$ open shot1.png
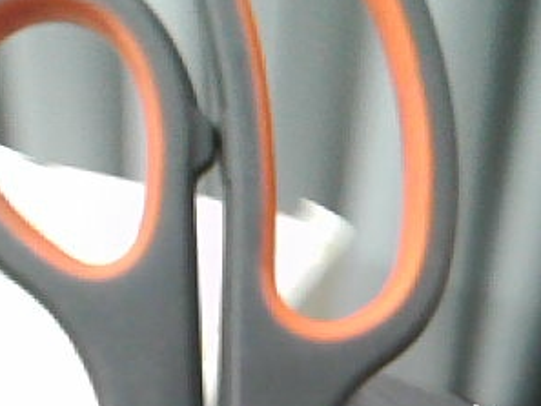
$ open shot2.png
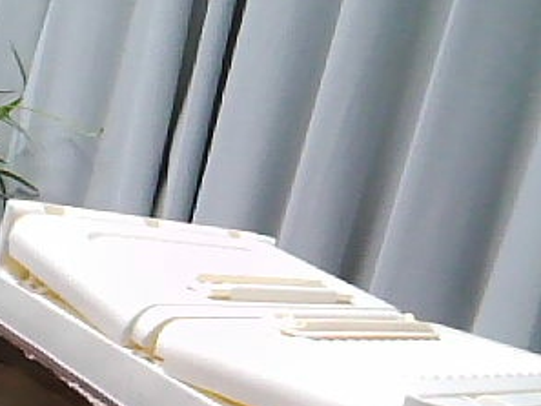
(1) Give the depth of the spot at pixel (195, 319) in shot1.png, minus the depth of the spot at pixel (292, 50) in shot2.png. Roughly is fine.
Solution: -836 mm
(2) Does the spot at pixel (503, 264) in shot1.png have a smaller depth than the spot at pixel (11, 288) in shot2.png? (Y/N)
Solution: N
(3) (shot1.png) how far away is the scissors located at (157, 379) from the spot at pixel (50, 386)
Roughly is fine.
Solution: ~203 mm
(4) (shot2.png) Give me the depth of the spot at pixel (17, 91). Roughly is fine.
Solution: ~1264 mm
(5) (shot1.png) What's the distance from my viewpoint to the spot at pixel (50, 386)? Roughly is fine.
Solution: ~304 mm
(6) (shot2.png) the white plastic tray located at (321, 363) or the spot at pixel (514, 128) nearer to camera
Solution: the white plastic tray located at (321, 363)
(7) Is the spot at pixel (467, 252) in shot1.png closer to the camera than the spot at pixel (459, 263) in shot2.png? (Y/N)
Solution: Y
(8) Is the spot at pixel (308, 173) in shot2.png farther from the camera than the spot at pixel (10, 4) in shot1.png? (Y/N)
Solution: Y
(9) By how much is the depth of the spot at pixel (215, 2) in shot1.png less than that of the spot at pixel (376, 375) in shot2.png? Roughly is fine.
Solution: 239 mm
